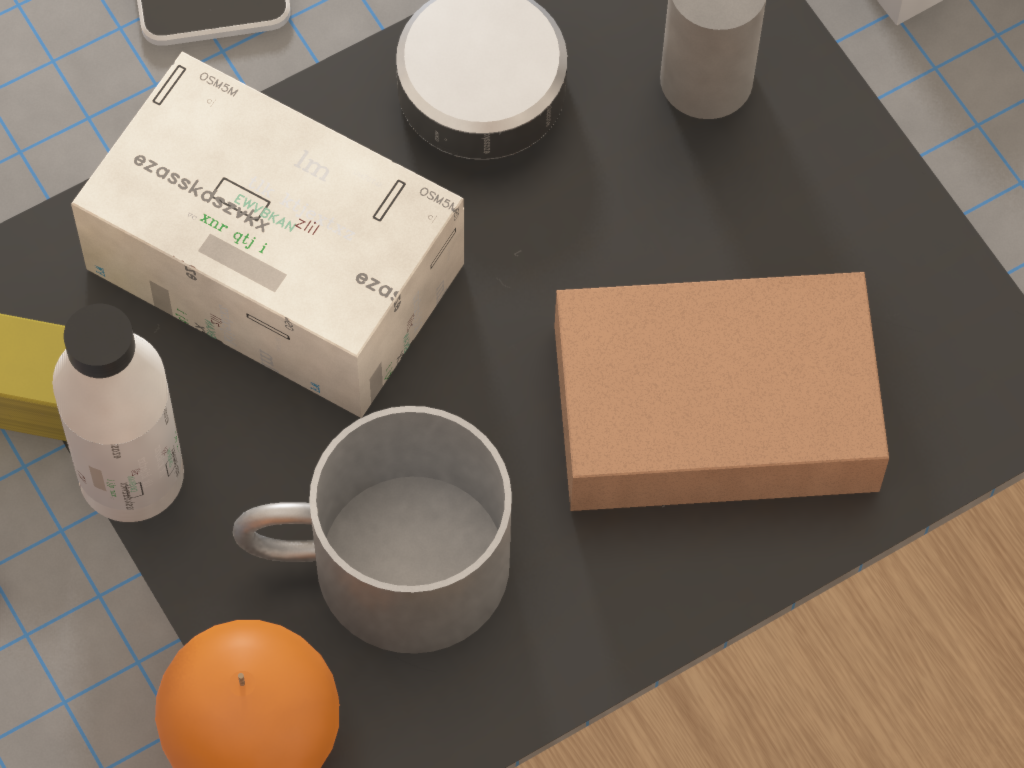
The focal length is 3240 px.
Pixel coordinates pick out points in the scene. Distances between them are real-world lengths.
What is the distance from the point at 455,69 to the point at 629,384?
0.193 meters

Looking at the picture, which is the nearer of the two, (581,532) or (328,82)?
(581,532)

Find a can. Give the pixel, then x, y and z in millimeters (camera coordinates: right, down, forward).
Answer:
(481,75), at (-15, -152, 1601)

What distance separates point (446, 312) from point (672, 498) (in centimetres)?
14.8

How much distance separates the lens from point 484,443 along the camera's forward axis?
147.0cm

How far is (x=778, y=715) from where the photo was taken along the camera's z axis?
7.877 ft

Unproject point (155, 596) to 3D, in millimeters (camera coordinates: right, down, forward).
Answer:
(-167, 100, 1521)

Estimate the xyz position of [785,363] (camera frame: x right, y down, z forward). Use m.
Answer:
(0.129, -0.010, 1.530)

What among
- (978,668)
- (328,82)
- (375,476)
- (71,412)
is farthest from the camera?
(978,668)

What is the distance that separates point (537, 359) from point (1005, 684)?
940 millimetres

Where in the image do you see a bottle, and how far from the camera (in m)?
[117, 416], 1.435 m

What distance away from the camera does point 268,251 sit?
152.0cm

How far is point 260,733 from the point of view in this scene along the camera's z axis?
4.656ft

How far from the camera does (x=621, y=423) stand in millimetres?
1516

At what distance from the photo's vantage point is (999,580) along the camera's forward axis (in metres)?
2.448

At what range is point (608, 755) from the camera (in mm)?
2386

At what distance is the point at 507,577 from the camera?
59.91 inches

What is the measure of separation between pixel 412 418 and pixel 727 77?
0.830 feet

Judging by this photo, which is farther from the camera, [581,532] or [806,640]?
[806,640]
